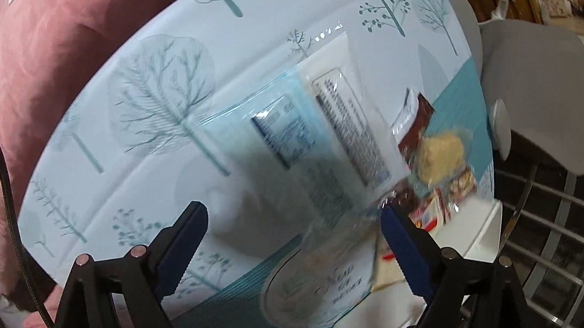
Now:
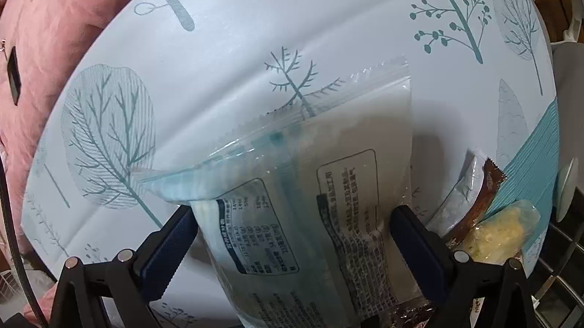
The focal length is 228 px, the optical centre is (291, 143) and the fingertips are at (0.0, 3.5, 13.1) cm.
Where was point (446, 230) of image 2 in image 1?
[402, 135]
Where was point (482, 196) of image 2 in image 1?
[422, 118]
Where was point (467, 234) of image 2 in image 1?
[417, 144]
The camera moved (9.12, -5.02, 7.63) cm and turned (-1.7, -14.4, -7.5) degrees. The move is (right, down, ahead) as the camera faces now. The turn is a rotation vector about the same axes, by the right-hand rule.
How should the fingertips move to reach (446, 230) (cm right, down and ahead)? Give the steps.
Match in image 1: (402, 135)
Lens distortion: too large to triangulate
Estimated depth ~ 11.2 cm
Right of the camera ~ 9.8 cm
Down from the camera ~ 5.5 cm
From the fingertips = (right, down, depth) - fingertips = (9.8, 5.5, 11.2) - (0.0, 3.5, 13.1) = (9.8, 2.0, -1.9) cm
If I closed now, would that point be between the fingertips? no
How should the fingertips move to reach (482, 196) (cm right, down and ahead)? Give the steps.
Match in image 1: (422, 118)
Lens distortion: too large to triangulate
Estimated depth ~ 11.4 cm
Right of the camera ~ 13.3 cm
Down from the camera ~ 3.7 cm
From the fingertips = (right, down, depth) - fingertips = (13.3, 3.7, 11.4) - (0.0, 3.5, 13.1) = (13.3, 0.2, -1.7) cm
If I closed now, would that point be between the fingertips? no
